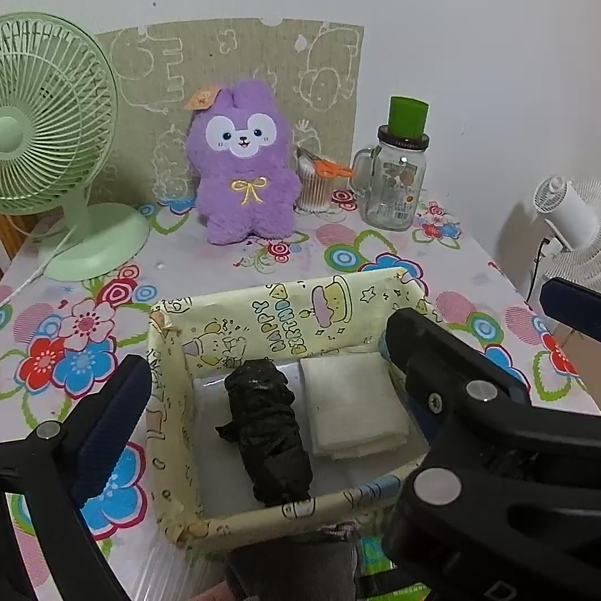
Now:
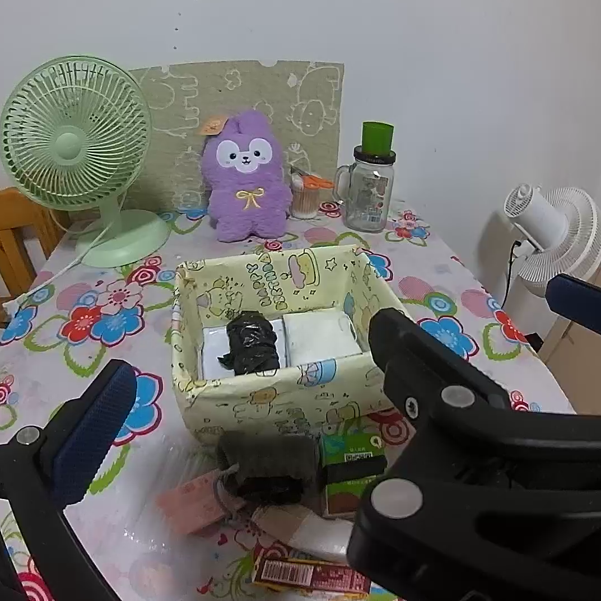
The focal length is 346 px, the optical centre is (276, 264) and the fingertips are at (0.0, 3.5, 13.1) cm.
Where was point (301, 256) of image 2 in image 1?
[329, 287]
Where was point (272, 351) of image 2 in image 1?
[289, 420]
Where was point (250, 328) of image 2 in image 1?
[259, 389]
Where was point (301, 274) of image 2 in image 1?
[328, 310]
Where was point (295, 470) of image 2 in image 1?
[332, 596]
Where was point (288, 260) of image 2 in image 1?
[312, 294]
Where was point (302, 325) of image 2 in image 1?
[327, 372]
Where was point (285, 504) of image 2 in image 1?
out of view
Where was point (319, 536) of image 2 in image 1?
out of view
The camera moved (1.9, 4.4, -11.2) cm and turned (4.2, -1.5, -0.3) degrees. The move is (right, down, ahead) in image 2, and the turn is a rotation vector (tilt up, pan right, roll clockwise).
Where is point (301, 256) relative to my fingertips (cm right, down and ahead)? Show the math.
Match in image 1: (329, 287)
Lens distortion: small
With the camera's turn undone = (329, 287) rotated by (-4.2, 1.5, 0.3) degrees = (339, 313)
Disparity in y = 313 - 256 = 57 px
Pixels from centre = 313 - 264 = 49 px
Depth = (focal length × move down - pixels from centre × move ahead) / disparity = (346 × 4.4 - 49 × (-11.2)) / 57 = (1522.4 - (-548.8)) / 57 = 2071.2 / 57 = 36.3 cm
Right of the camera = (x - centre x) × depth / focal length = (301 - 276) × 36.3 / 346 = 2.6 cm
Down from the camera = (y - centre y) × depth / focal length = (256 - 264) × 36.3 / 346 = -0.8 cm
From the fingertips = (right, down, depth) - fingertips = (2.6, -0.8, 36.3) - (0.0, 3.5, 13.1) = (2.6, -4.3, 23.2) cm
If I closed now, would that point be between the fingertips? no
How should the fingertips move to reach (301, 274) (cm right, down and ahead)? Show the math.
Match in image 1: (328, 310)
Lens distortion: small
With the camera's turn undone = (328, 310) rotated by (-4.2, 1.5, 0.3) degrees = (338, 337)
Disparity in y = 337 - 274 = 63 px
Pixels from centre = 337 - 264 = 73 px
Depth = (focal length × move down - pixels from centre × move ahead) / disparity = (346 × 4.4 - 73 × (-11.2)) / 63 = (1522.4 - (-817.6)) / 63 = 2340 / 63 = 37.1 cm
Right of the camera = (x - centre x) × depth / focal length = (301 - 276) × 37.1 / 346 = 2.7 cm
Down from the camera = (y - centre y) × depth / focal length = (274 - 264) × 37.1 / 346 = 1.1 cm
From the fingertips = (right, down, depth) - fingertips = (2.7, 1.1, 37.1) - (0.0, 3.5, 13.1) = (2.7, -2.4, 24.0) cm
If I closed now, would that point be between the fingertips? no
